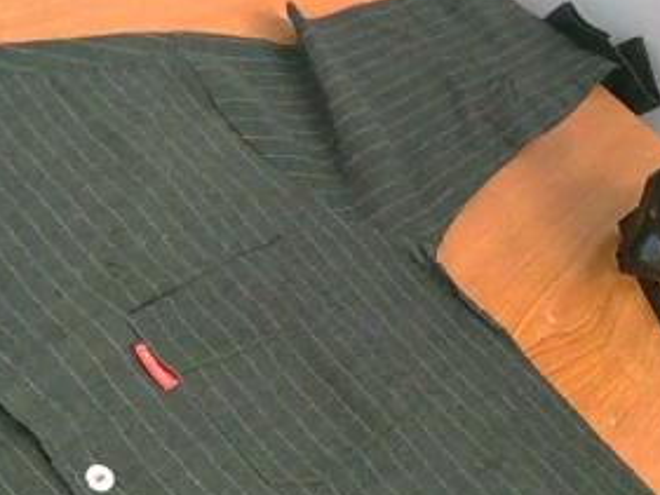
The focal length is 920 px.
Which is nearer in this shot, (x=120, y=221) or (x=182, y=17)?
(x=120, y=221)

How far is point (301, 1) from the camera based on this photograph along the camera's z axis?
2.047 feet

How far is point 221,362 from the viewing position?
1.390ft

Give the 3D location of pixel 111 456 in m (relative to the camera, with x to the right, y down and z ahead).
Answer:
(-0.088, 0.085, 0.377)

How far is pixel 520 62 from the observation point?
2.211ft

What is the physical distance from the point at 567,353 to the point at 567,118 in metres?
0.215

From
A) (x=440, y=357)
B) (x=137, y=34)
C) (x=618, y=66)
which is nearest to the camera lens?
(x=440, y=357)

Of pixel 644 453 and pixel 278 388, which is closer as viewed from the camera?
pixel 278 388

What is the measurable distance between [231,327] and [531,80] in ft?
1.106

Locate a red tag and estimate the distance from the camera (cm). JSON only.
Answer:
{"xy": [158, 369], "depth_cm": 41.0}

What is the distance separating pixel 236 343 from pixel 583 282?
238 millimetres

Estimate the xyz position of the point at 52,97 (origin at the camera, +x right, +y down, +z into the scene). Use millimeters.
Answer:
(-143, -78, 485)

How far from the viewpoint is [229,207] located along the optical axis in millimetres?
481

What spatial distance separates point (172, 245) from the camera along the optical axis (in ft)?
1.490

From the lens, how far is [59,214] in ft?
1.451

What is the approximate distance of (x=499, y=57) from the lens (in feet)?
2.186

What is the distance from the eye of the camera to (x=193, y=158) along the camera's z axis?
0.493 m

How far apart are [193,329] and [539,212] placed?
257 mm
